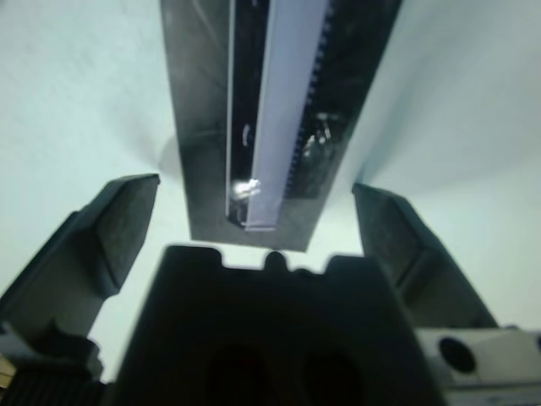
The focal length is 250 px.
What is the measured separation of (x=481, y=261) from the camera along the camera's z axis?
154 millimetres

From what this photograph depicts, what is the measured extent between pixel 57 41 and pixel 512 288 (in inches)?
11.72

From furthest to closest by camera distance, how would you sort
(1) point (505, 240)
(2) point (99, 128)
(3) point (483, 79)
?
(1) point (505, 240), (2) point (99, 128), (3) point (483, 79)

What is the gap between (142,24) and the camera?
0.082 meters

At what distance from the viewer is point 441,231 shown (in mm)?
137

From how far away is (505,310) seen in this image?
0.197 meters

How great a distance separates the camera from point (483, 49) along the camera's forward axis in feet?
0.259

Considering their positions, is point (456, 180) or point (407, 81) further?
point (456, 180)

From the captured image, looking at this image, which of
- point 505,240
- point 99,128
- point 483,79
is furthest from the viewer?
point 505,240

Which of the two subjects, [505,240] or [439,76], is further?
[505,240]

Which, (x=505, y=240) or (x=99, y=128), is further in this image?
(x=505, y=240)

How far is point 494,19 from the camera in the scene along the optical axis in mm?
73

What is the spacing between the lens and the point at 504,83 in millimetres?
85

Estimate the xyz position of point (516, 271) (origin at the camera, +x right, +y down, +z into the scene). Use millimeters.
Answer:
(173, 44, 161)

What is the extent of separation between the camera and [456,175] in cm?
11.3

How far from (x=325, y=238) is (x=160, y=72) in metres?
0.117

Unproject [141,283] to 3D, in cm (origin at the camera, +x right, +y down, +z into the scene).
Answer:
(-9.1, 6.2, 19.5)

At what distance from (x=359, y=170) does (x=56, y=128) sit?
0.137 meters

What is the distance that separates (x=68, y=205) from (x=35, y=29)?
0.294 feet

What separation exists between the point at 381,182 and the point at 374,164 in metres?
0.012

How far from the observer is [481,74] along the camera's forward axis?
8.4 cm

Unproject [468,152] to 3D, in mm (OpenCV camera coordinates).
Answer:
(89, -22, 104)

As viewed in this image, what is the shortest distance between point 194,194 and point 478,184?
0.130 metres
